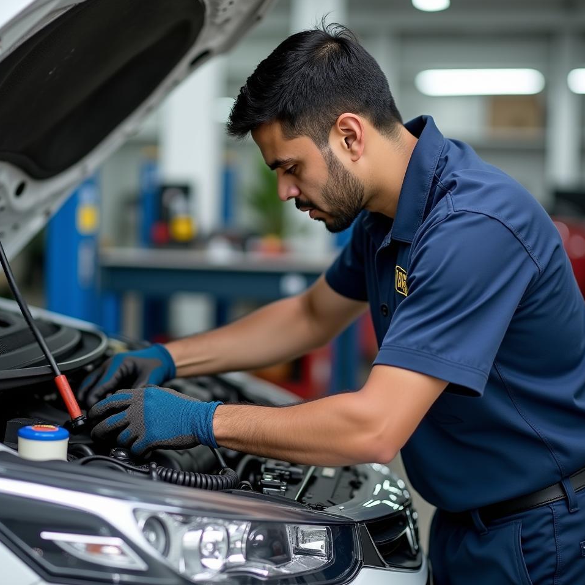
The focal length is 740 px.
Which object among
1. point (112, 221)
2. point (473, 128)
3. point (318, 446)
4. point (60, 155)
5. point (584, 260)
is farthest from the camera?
point (112, 221)

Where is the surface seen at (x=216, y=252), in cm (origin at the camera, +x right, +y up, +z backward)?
(-48, 26, -472)

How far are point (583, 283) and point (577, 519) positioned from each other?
19.9 feet

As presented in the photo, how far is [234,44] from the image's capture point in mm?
1841

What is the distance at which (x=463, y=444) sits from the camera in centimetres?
132

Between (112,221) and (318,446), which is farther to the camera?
(112,221)

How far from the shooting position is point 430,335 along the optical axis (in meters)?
1.07

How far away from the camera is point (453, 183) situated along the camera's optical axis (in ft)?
4.11

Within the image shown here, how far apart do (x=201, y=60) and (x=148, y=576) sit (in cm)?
132

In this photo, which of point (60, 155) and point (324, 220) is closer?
point (324, 220)

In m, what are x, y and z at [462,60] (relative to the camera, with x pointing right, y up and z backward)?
(2.29, 3.13, -9.99)

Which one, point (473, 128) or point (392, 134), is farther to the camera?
point (473, 128)

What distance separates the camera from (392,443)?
3.51 ft

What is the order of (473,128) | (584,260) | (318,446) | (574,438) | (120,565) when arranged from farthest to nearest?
(473,128), (584,260), (574,438), (318,446), (120,565)

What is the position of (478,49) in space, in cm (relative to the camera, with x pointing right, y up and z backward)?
(249, 326, -993)

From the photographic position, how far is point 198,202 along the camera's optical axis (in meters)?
6.66

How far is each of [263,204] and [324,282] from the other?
173 inches

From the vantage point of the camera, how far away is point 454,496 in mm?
1331

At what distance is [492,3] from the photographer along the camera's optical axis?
874cm

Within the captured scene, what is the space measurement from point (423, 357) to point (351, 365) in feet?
9.64

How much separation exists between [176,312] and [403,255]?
5422mm

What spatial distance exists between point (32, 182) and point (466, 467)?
46.5 inches

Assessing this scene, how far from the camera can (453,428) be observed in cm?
131
